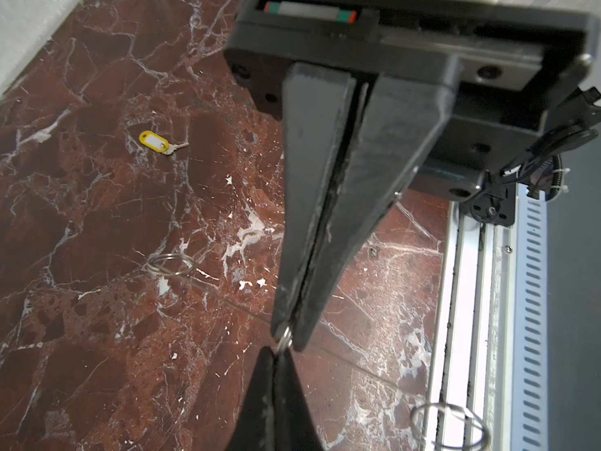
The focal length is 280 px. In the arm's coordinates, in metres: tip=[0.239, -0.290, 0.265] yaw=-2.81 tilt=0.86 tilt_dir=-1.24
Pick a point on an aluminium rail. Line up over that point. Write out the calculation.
Aluminium rail: pixel (472, 300)
Spot straight below the gripper: (272, 338)
Offset right in the image ≈ 0.257 m
Offset up in the image ≈ 0.039 m
Image right, in the arm's axes = (cos(yaw), sin(yaw)) = (cos(-2.81), sin(-2.81)) = (-0.946, -0.326)
Image up, in the arm's axes = (-sin(yaw), cos(yaw)) = (0.326, -0.946)
Move = offset right · image right + offset up · image up = 0.257 · (-0.946, -0.326) + 0.039 · (0.326, -0.946) = (-0.230, -0.121) m
New position = tip + move = (0.239, -0.290) + (-0.230, -0.121) = (0.009, -0.411) m
Length of the move = √((-0.230)² + (-0.121)²) = 0.260 m
Lined up before moving (within 0.02 m)? 0.260 ≥ 0.02, so no
